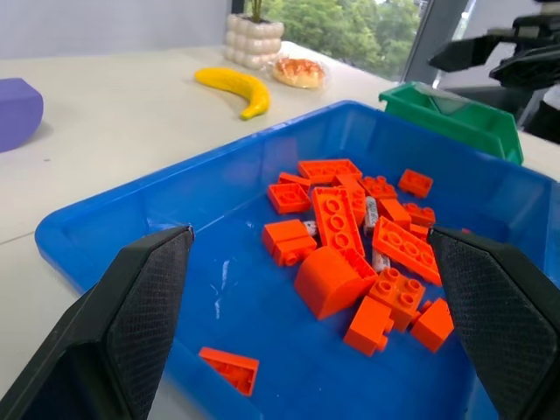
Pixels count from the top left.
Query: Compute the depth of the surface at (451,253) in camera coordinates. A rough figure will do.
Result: 9 cm
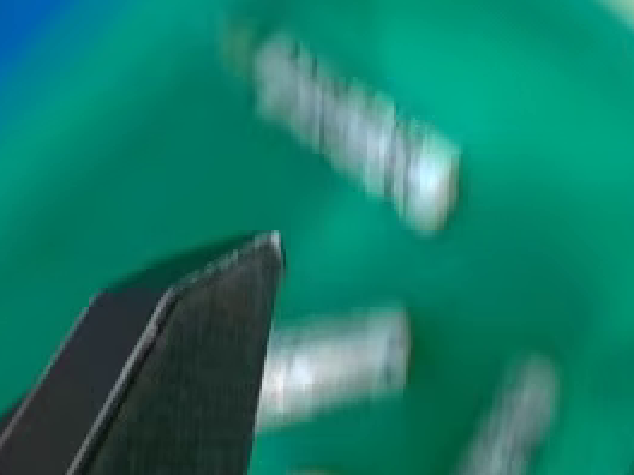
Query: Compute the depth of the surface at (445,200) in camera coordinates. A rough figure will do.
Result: 19 cm
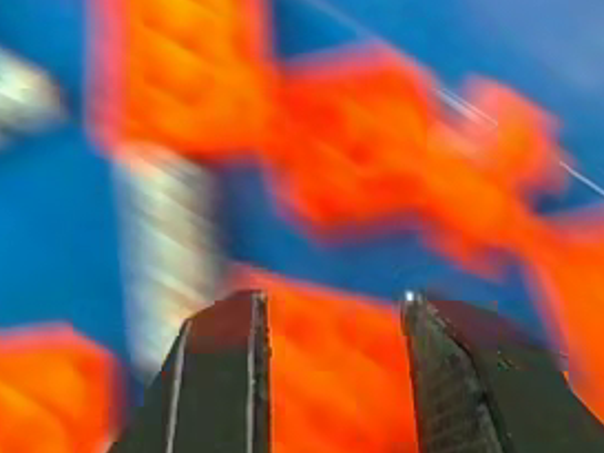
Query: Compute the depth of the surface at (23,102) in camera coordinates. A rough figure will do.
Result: 17 cm
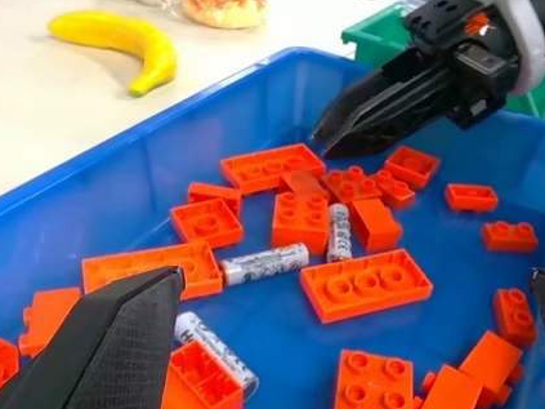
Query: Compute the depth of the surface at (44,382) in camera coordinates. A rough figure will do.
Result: 6 cm
